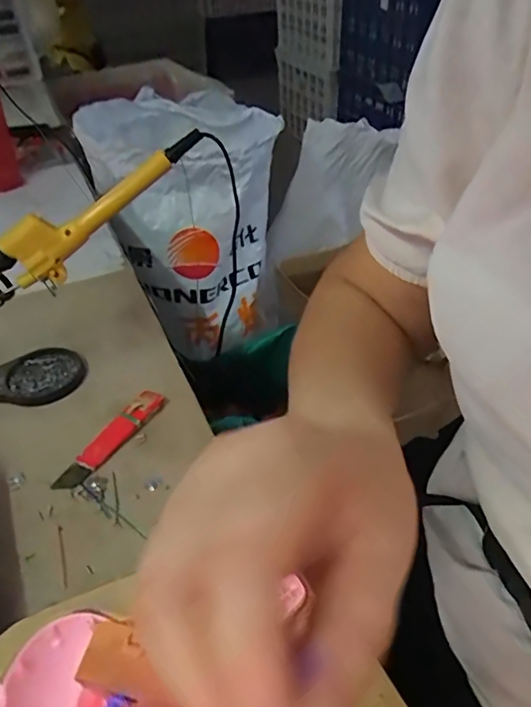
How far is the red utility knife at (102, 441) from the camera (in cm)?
41.0
